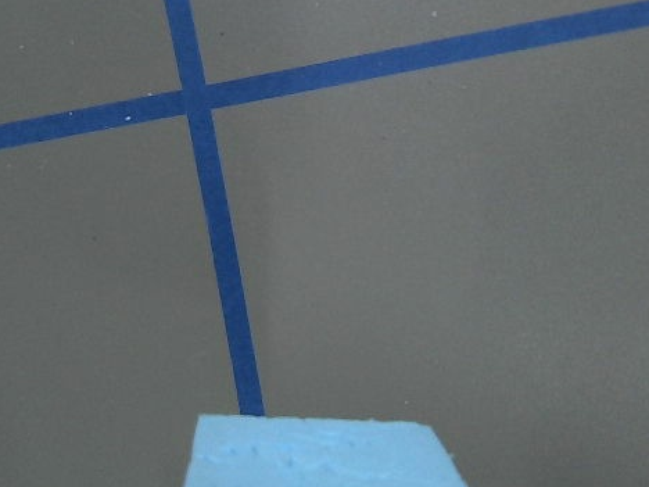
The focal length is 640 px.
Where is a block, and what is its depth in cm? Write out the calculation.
Position in the image: (278, 480)
Endpoints: (186, 479), (461, 479)
Apparent size = 461 - 186 = 275 px
Actual size ~ 4.8 cm
Distance from the camera = focal length * actual size / apparent size = 640 * 4.8 / 275 = 11.2 cm
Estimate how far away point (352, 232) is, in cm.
25.7
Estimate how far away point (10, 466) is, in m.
0.269
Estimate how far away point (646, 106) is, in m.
0.249
